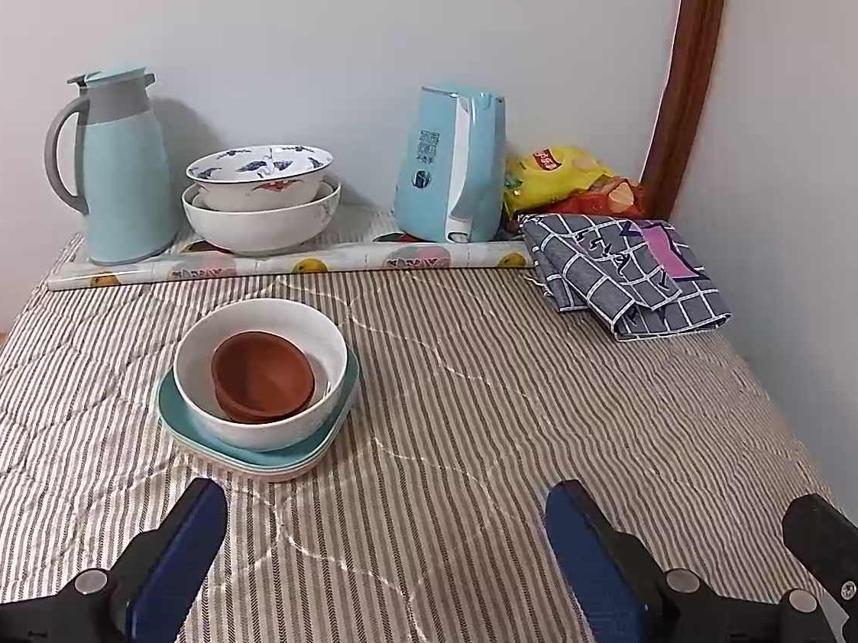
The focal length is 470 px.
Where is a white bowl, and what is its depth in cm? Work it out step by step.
Position in the image: (289, 320)
Edge pixels: (174, 360), (341, 385)
Apparent size = √((341 − 174)² + (385 − 360)²) = 169 px
Actual size ≈ 11.9 cm
Distance from the camera = focal length × actual size ÷ apparent size = 470 × 11.9 ÷ 169 = 33.1 cm
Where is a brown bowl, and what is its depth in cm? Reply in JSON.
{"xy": [260, 375], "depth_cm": 32.7}
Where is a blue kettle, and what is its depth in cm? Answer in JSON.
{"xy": [124, 185], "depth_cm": 46.2}
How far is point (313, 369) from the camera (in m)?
0.34
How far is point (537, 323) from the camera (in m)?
0.50
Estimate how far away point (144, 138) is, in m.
0.45
